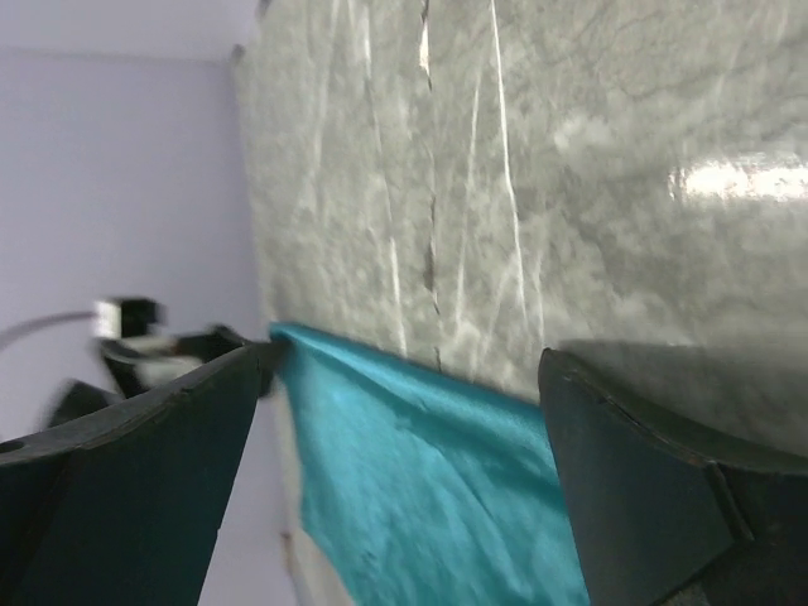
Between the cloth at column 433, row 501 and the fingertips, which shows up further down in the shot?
the cloth at column 433, row 501
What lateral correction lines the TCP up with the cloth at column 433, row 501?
right 1.5 centimetres
